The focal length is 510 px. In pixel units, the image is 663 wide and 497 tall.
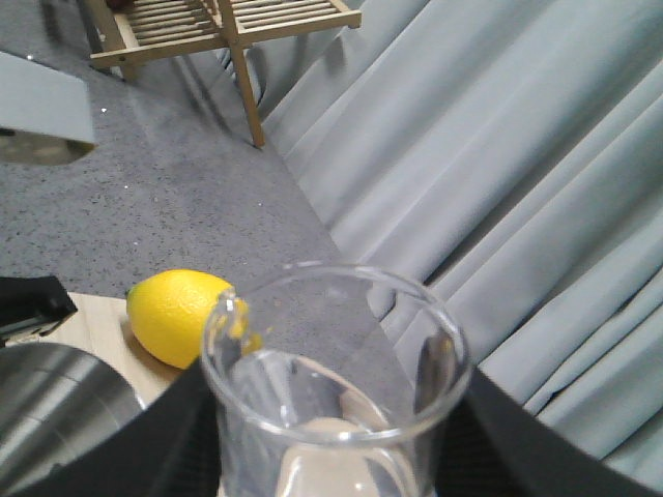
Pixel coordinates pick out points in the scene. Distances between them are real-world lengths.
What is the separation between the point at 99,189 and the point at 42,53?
24.7 cm

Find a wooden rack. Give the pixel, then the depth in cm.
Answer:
(219, 25), 71.1 cm

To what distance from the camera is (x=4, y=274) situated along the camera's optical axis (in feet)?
1.124

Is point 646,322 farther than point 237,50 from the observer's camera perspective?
No

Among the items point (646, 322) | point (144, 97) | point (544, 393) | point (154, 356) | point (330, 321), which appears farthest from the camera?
point (144, 97)

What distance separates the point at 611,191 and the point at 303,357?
0.523 m

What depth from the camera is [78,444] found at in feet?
0.397

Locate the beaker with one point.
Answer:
(332, 393)

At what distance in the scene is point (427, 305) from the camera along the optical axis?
0.102 metres

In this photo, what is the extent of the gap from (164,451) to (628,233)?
58.3 centimetres

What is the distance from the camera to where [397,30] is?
0.791 m

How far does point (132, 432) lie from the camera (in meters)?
0.077

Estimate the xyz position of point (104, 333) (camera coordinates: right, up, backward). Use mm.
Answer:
(-152, -64, -337)

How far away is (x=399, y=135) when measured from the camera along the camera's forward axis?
30.06 inches

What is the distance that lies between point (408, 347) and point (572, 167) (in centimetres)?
52.2

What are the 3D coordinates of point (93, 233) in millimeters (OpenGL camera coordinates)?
(-205, 3, -433)

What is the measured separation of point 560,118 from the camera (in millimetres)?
599

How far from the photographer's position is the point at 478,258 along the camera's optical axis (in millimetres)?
616
